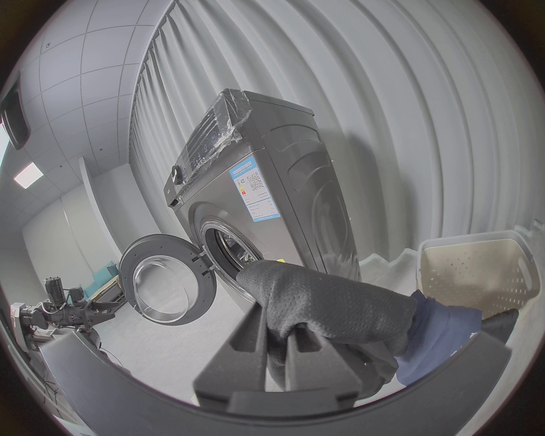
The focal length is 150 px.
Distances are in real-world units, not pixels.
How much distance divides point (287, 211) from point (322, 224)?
0.459ft

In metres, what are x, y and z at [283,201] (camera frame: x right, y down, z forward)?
(0.018, -0.027, 0.245)

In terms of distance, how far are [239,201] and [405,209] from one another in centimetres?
76.4

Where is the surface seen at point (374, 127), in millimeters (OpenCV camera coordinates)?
(409, -363, 463)

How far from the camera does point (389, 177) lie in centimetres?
52.2

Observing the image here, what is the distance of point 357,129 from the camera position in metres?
0.509

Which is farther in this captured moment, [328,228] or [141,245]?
[141,245]

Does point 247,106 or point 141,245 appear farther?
point 141,245

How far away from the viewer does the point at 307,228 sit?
0.292 metres

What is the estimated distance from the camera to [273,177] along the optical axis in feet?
0.767

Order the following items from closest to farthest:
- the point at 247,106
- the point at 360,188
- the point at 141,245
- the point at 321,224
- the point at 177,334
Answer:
the point at 247,106 → the point at 321,224 → the point at 141,245 → the point at 360,188 → the point at 177,334

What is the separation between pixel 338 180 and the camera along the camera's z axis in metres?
0.634

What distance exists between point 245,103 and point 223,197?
189 millimetres

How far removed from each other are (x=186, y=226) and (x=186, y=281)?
0.235 metres

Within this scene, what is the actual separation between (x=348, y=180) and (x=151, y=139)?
2.354 metres

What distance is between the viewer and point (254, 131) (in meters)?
0.217

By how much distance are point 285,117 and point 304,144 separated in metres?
0.083

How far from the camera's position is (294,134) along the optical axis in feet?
1.049

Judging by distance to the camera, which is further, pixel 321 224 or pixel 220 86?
pixel 220 86

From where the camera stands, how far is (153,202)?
2690 mm

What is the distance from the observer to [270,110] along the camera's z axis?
261mm

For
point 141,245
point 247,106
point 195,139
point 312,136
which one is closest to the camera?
point 247,106

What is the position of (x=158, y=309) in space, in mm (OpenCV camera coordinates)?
(-528, 426, 505)
